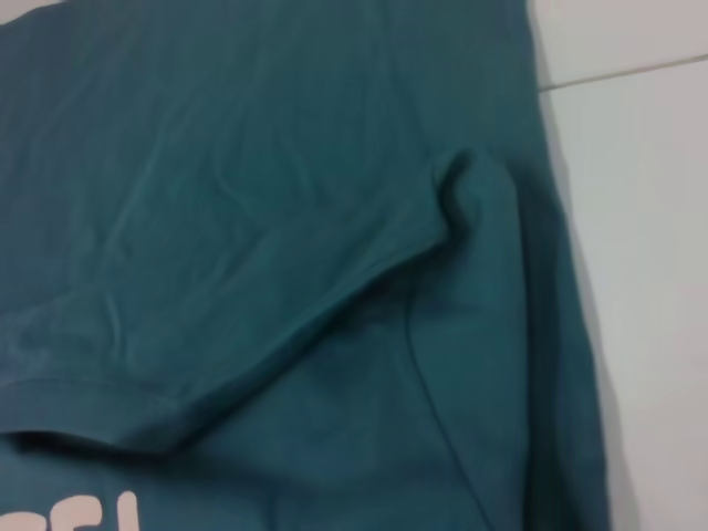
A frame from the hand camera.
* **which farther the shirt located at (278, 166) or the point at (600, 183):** The shirt located at (278, 166)
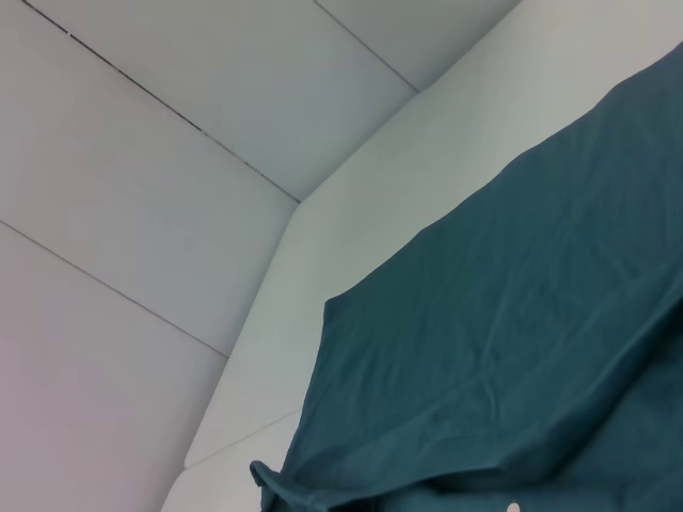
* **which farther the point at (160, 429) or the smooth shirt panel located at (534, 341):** The point at (160, 429)
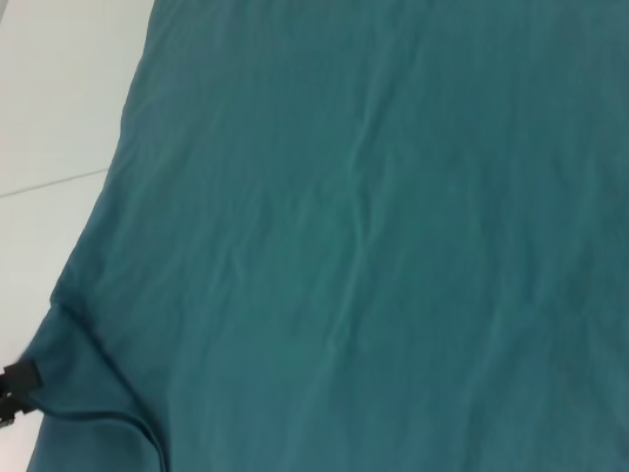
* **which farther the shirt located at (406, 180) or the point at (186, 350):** The point at (186, 350)
